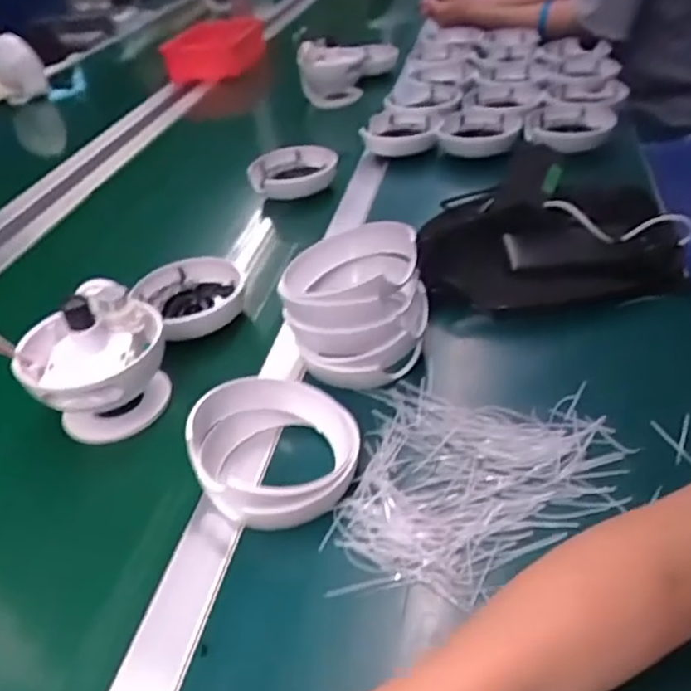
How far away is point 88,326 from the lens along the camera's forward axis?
1.787 ft

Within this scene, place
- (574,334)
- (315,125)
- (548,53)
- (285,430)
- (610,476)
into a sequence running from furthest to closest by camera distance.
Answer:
(315,125), (548,53), (574,334), (285,430), (610,476)

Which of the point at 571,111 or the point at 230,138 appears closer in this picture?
the point at 571,111

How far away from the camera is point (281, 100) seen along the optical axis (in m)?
1.226

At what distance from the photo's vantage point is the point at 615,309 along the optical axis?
62.1 centimetres

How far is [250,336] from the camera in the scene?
70.1 cm

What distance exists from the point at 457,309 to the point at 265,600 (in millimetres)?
338

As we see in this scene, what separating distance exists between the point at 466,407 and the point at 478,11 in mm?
1201

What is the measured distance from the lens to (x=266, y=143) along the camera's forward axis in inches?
63.91

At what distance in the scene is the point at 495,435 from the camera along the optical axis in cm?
50.7

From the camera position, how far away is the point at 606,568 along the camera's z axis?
0.325m

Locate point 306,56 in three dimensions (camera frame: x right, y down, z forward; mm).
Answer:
(-69, -511, 1170)

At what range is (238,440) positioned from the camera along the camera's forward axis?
0.531 metres

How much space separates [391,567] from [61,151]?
5.166ft

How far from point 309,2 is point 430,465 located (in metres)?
2.146

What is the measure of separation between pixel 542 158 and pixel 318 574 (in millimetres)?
625

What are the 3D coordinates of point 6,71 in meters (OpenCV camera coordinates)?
(-0.802, -0.647, 1.571)

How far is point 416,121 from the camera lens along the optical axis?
1.010 metres

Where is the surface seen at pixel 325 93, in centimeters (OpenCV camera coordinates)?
(-3.7, -47.4, 124.2)

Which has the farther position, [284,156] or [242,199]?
[242,199]

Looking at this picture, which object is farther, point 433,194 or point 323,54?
point 323,54

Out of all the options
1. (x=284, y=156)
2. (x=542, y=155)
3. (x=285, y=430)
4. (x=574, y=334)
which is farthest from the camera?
(x=284, y=156)

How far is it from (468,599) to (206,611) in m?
0.164
